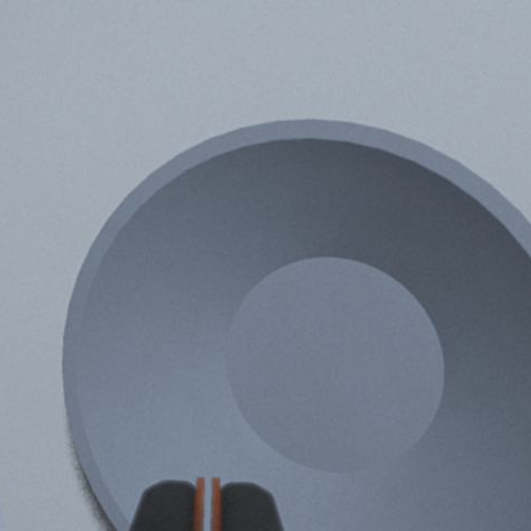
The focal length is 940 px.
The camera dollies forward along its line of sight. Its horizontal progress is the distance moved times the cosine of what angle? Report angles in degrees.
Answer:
about 71 deg
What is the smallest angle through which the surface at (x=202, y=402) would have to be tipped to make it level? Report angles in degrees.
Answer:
about 40 deg
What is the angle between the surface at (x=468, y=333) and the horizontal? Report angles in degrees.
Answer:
about 40 deg
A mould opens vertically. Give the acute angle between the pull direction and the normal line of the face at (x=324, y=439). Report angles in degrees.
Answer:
about 0 deg
